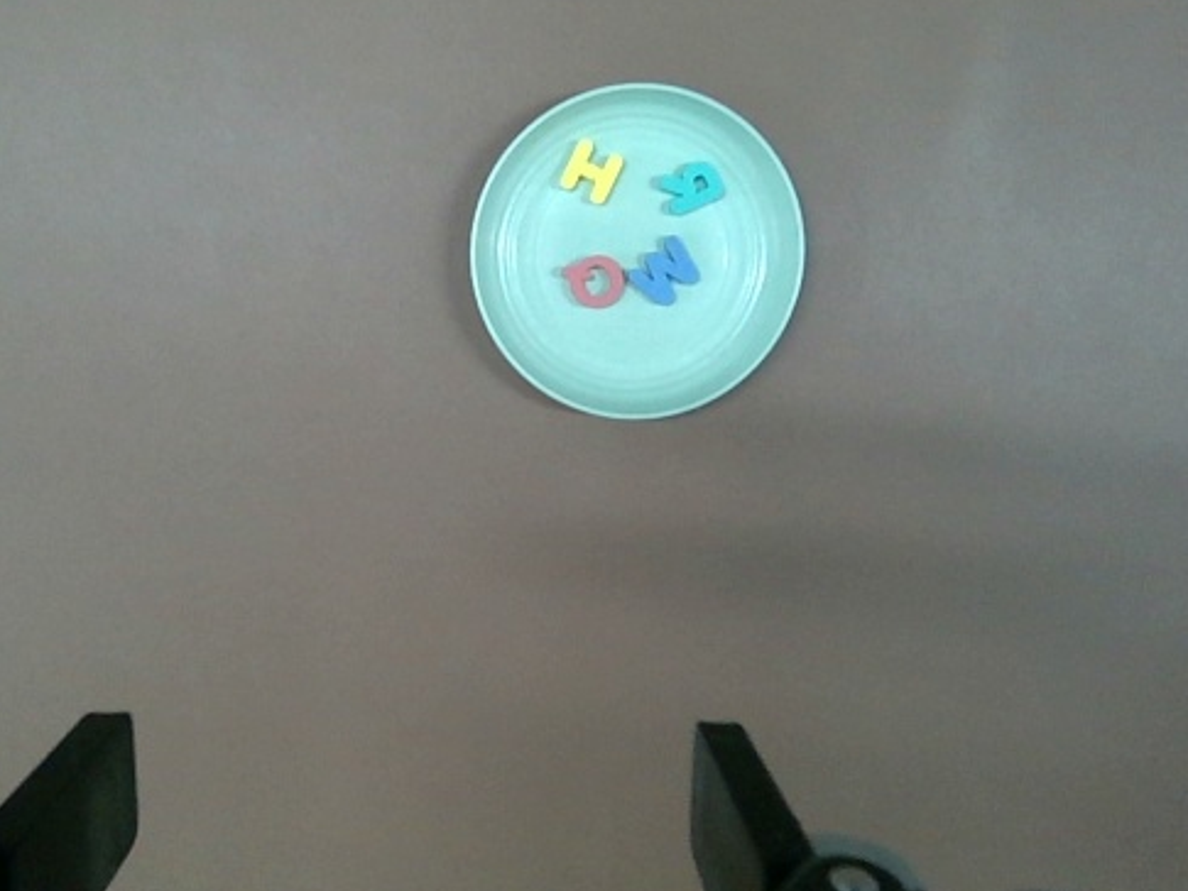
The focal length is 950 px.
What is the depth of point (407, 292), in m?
0.599
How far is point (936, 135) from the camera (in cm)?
58.1
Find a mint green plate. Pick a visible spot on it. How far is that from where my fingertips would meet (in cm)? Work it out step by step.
Where the fingertips would meet: at (416, 768), depth ≈ 16.4 cm
Mint green plate: at (628, 361), depth ≈ 59.6 cm
Ahead = object depth − fingertip depth = 59.6 − 16.4 = 43.2 cm
Right of the fingertips ≈ 10.6 cm
Down from the fingertips ≈ -9.3 cm
Distance = √(ahead² + right² + down²) = √(43.2² + 10.6² + (-9.3)²) = 45.4 cm
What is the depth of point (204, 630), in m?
0.630
